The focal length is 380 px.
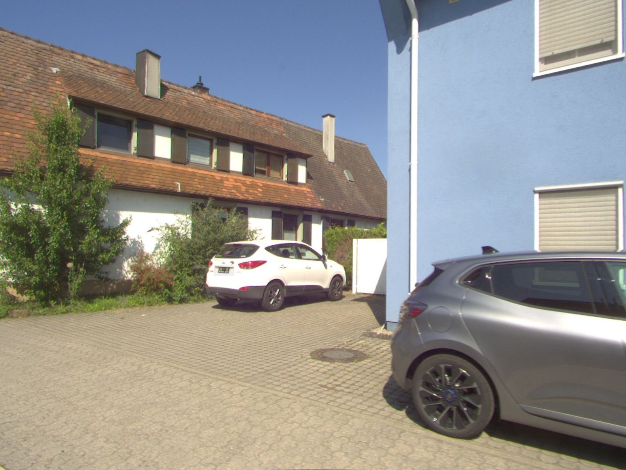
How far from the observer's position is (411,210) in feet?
20.8

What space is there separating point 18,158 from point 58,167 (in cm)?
161

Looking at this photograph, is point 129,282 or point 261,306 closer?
point 261,306

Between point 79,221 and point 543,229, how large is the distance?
9404 millimetres

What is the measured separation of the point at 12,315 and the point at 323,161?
554 inches

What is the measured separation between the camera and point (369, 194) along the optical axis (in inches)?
793

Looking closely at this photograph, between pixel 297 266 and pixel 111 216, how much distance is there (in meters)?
5.52

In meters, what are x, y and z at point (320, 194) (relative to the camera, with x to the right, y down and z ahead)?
(0.34, -1.72, 17.15)

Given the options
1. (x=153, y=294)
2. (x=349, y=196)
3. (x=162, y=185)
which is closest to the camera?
(x=153, y=294)

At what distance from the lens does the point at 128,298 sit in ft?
33.0

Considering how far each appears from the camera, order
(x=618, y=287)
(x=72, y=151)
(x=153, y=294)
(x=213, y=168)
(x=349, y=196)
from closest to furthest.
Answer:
(x=618, y=287) < (x=72, y=151) < (x=153, y=294) < (x=213, y=168) < (x=349, y=196)

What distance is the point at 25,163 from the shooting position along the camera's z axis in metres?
9.44

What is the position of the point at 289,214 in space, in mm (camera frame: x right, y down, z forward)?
(-949, -775, 15490)

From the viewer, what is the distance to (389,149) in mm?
6625

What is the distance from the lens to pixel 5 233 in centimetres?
822

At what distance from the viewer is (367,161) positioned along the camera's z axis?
888 inches

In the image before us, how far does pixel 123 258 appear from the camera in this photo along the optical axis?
36.2 feet

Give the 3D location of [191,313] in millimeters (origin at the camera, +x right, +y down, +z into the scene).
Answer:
(-2750, 1710, 8703)

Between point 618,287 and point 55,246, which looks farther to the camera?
point 55,246

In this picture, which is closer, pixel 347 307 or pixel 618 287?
pixel 618 287

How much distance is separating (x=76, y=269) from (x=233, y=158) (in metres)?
6.80

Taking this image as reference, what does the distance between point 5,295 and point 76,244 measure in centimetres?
170

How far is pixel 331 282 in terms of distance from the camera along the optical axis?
10.9 m
